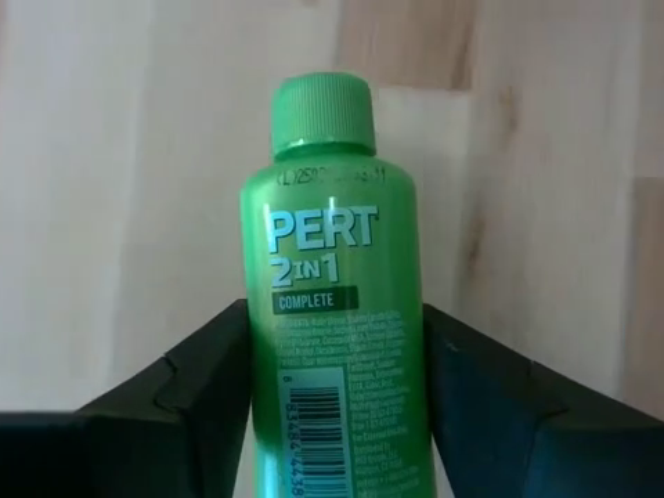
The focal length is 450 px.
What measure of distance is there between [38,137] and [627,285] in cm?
15.8

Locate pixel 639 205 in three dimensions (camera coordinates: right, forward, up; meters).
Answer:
(0.077, 0.120, 0.011)

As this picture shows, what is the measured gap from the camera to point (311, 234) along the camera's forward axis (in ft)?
0.27

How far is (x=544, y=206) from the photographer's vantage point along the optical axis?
0.12m

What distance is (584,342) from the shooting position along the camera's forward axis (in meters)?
0.12

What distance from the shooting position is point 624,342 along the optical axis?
118 millimetres

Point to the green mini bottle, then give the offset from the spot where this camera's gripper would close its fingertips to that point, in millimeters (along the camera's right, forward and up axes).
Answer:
(327,289), offset (-2, -28, 13)

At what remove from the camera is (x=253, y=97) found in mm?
117

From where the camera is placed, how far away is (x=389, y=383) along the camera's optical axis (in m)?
0.08

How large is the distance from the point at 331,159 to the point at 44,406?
3.87 inches

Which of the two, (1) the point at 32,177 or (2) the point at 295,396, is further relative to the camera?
(1) the point at 32,177

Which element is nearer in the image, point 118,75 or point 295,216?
point 295,216

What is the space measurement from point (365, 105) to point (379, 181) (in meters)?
0.02

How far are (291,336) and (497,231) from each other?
64 millimetres

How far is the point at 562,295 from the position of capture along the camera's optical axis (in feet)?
0.39

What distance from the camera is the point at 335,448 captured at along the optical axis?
0.08 meters

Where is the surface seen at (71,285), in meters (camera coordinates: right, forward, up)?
(-0.069, 0.113, -0.010)
